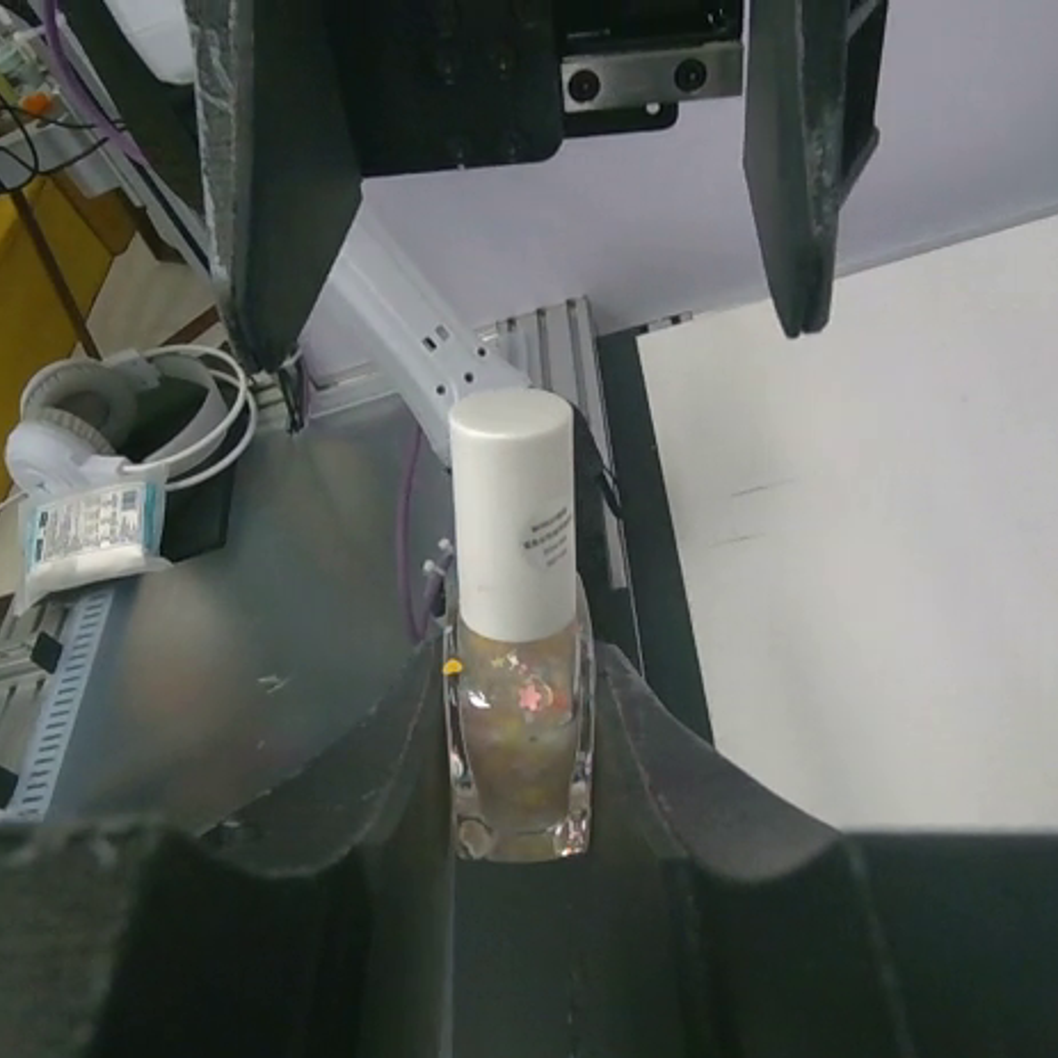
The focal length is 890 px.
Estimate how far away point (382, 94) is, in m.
0.164
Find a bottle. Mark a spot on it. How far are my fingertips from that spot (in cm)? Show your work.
Where the fingertips would meet: pixel (524, 665), depth: about 14.9 cm
Bottle: pixel (519, 663), depth: about 11.9 cm
Ahead = object depth - fingertip depth = 11.9 - 14.9 = -3.0 cm
Right of the fingertips: about 0.0 cm
Down from the fingertips: about -0.4 cm
Straight-line distance = sqrt(ahead^2 + right^2 + down^2) = sqrt((-3.0)^2 + 0.0^2 + (-0.4)^2) = 3.0 cm
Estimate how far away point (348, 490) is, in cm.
78.3
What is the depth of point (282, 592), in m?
0.730
